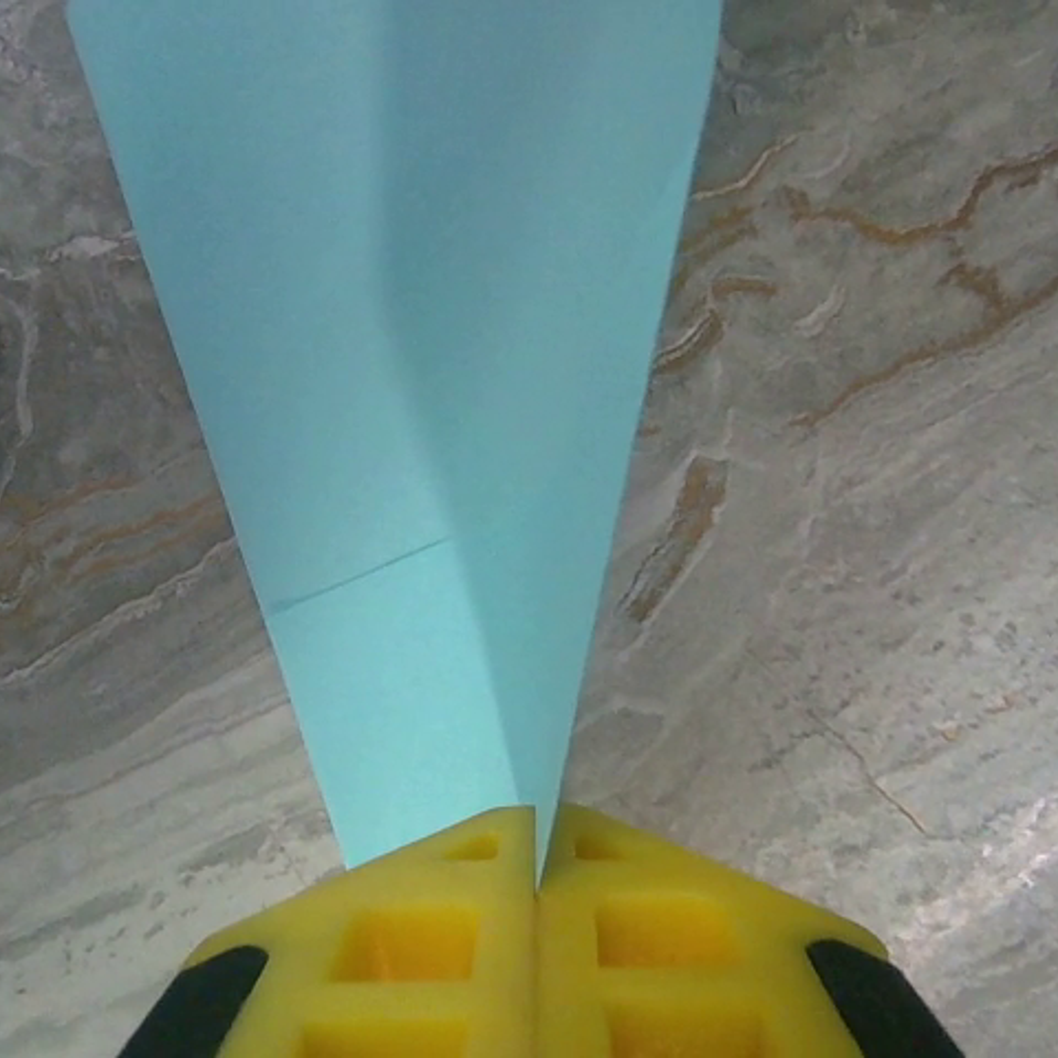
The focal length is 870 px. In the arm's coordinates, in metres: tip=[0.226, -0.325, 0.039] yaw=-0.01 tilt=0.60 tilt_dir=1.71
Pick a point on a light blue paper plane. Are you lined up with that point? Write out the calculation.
Light blue paper plane: at (406, 208)
Going straight down, the gripper lands at: (546, 817)
Offset right in the picture ~ -0.019 m
Offset up in the picture ~ 0.084 m
Picture right, in the arm's axes = (cos(yaw), sin(yaw)) = (cos(-0.01), sin(-0.01)) = (1.000, -0.010)
Picture up, in the arm's axes = (-sin(yaw), cos(yaw)) = (0.010, 1.000)
Move = offset right * picture right + offset up * picture up = -0.019 * (1.000, -0.010) + 0.084 * (0.010, 1.000) = (-0.018, 0.084) m
Goal = tip + move = (0.226, -0.325) + (-0.018, 0.084) = (0.208, -0.241) m
Distance to move = sqrt((-0.018)**2 + 0.084**2) = 0.086 m
Lined up (within 0.02 m)? 0.086 >= 0.02, so no
